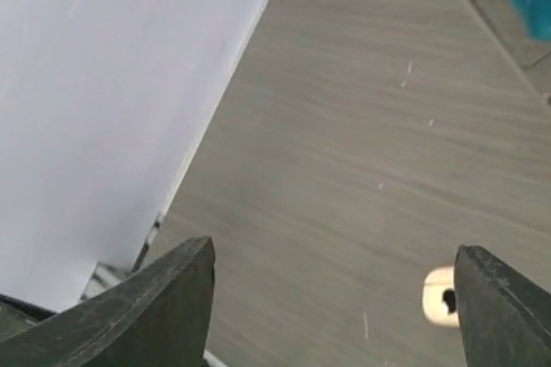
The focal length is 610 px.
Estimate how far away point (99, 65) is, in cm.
68.1
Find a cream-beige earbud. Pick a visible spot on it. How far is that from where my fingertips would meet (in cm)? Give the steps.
Where the fingertips would meet: at (331, 258), depth ~ 14.9 cm
Cream-beige earbud: at (438, 298), depth ~ 45.7 cm
Ahead = object depth - fingertip depth = 45.7 - 14.9 = 30.8 cm
Right of the fingertips ~ 7.5 cm
Down from the fingertips ~ 6.7 cm
Total distance = sqrt(ahead**2 + right**2 + down**2) = sqrt(30.8**2 + 7.5**2 + 6.7**2) = 32.4 cm
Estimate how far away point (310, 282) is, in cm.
56.1
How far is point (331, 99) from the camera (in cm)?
62.0
